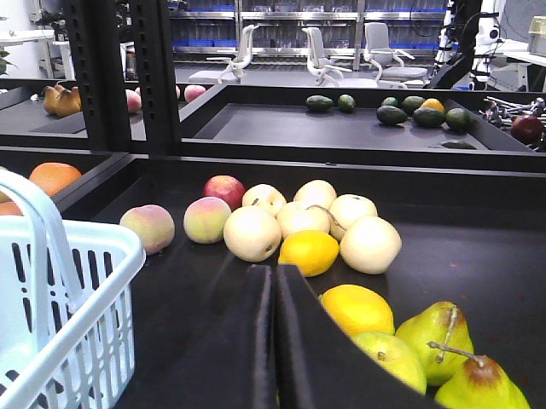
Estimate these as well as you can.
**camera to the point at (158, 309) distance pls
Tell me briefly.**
Depth: 539 mm.

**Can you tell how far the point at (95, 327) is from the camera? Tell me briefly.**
Approximately 334 mm.

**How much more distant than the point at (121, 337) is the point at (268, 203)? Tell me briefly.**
by 306 mm

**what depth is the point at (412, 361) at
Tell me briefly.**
It's about 371 mm away.

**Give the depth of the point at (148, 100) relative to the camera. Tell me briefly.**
That's 838 mm.

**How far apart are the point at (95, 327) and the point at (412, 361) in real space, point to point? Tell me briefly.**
roughly 267 mm

